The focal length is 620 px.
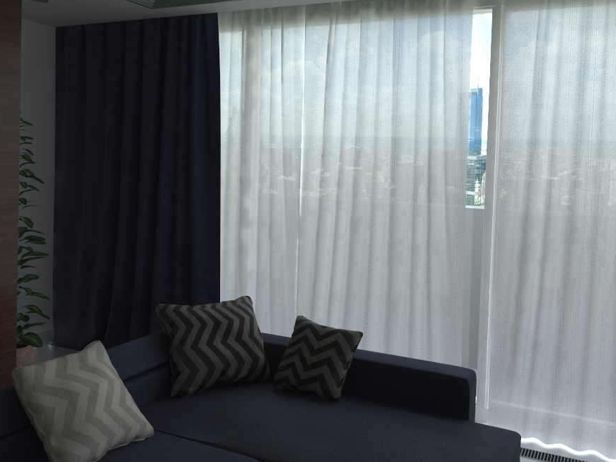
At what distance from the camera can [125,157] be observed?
466 cm

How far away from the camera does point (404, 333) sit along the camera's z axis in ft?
13.0

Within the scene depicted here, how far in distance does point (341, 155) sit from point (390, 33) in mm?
832

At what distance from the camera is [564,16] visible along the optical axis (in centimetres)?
329

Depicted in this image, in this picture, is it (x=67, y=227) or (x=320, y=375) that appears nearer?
(x=320, y=375)

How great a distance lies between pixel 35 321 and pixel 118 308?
2.52ft

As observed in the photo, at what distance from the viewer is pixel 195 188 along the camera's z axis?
4426 mm

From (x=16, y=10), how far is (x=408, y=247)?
2666mm

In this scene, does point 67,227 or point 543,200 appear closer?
point 543,200

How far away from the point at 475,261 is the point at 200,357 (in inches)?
67.7

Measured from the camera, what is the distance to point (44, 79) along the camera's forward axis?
4872 millimetres

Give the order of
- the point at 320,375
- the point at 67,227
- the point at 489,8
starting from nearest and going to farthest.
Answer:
the point at 320,375, the point at 489,8, the point at 67,227

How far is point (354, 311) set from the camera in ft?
13.3

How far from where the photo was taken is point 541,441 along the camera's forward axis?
11.7 ft

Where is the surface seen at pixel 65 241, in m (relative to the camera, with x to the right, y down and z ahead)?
(-1.96, 0.08, 5.05)

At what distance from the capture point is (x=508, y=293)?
3.60 metres

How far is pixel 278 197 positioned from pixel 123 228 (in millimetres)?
1302

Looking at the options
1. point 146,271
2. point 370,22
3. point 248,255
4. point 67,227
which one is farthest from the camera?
point 67,227

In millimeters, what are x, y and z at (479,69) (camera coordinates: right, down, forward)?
(1034, -975, 3671)

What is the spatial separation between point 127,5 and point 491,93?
246cm

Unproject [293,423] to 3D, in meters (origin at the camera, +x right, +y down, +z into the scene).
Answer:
(-0.07, 0.88, 2.93)

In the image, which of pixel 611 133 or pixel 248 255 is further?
pixel 248 255

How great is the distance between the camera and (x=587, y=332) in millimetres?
3385
